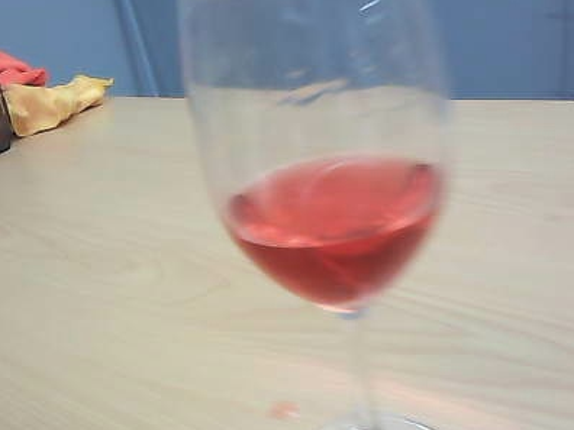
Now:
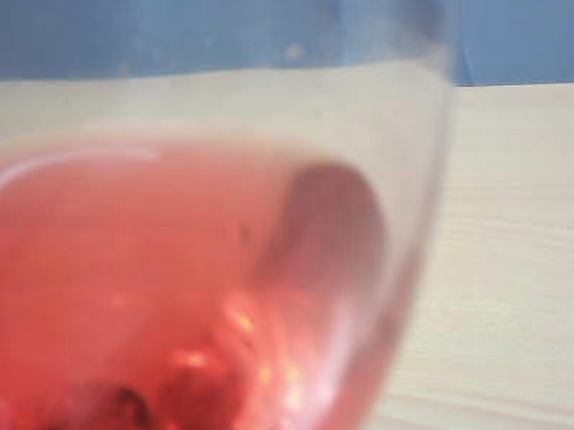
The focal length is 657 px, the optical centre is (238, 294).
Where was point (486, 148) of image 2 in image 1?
out of view
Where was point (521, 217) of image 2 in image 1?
out of view
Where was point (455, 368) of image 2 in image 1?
[558, 304]
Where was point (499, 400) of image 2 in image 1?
out of view
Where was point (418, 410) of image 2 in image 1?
[524, 324]
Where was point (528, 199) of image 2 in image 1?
out of view
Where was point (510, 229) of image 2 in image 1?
out of view
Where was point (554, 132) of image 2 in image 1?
out of view
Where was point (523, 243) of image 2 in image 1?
out of view
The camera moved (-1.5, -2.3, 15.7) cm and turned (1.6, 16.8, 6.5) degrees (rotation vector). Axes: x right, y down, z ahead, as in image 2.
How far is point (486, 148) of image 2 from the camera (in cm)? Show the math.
Same point in image 1: out of view, so can't triangulate
Depth ≈ 38.2 cm
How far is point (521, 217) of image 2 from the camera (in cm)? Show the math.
Same point in image 1: out of view, so can't triangulate
Depth ≈ 31.0 cm
